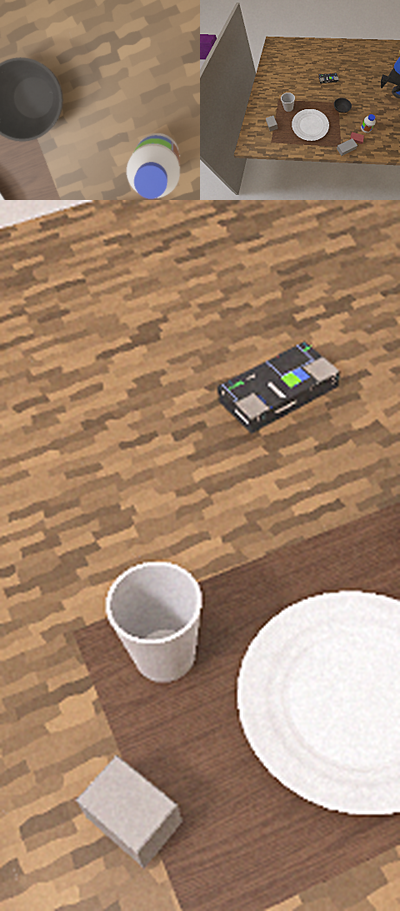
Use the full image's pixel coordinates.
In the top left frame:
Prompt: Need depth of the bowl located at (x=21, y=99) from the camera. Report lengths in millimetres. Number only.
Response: 436

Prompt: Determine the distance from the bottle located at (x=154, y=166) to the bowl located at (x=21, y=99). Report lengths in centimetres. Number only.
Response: 20.5

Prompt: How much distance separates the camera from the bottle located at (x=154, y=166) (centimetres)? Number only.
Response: 30.2

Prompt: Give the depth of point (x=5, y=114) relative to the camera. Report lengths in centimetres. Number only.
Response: 43.0

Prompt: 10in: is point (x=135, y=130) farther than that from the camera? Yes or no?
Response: Yes.

